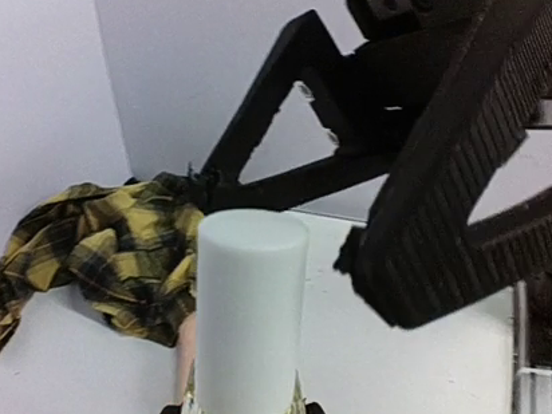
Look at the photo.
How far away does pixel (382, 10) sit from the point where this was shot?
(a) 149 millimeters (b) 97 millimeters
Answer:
a
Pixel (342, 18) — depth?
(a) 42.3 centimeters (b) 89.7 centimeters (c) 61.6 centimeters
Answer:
c
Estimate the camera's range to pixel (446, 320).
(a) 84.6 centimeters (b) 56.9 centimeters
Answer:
b
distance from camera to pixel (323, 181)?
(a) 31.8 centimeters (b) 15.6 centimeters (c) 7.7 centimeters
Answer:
b
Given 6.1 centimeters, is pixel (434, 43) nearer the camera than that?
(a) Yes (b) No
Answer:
b
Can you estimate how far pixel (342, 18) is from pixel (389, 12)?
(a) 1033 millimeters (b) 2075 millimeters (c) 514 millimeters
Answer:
c
